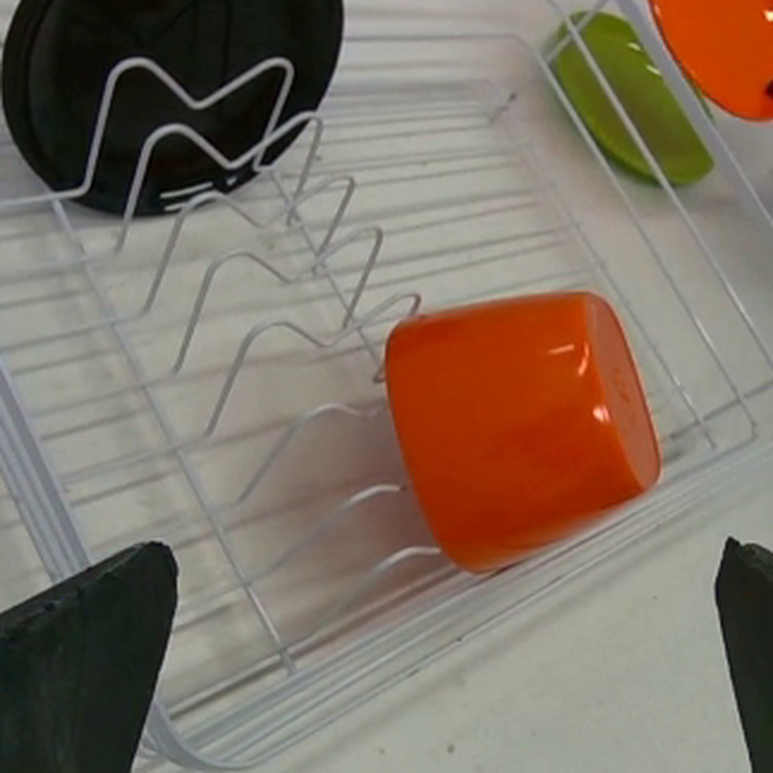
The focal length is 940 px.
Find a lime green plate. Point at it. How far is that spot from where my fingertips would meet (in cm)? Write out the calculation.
Where the fingertips would meet: at (435, 604), depth ≈ 14.8 cm
Lime green plate: at (659, 120), depth ≈ 69.2 cm
Forward = object depth - fingertip depth = 69.2 - 14.8 = 54.4 cm
Right of the fingertips ≈ 13.6 cm
Down from the fingertips ≈ -27.0 cm
Distance = √(forward² + right² + down²) = √(54.4² + 13.6² + (-27.0)²) = 62.2 cm
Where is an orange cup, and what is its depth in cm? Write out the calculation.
Pixel: (527, 436)
Edge pixels: (489, 303), (556, 540)
Size in the image = √((556 - 489)² + (540 - 303)²) = 246 px
Real size ≈ 9.5 cm
Distance from the camera = focal length × real size / size in the image = 940 × 9.5 / 246 = 36.3 cm
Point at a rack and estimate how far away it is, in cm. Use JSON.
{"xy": [171, 372], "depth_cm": 40.7}
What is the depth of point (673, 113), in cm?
70.6
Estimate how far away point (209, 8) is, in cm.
36.8
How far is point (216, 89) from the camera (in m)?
0.397
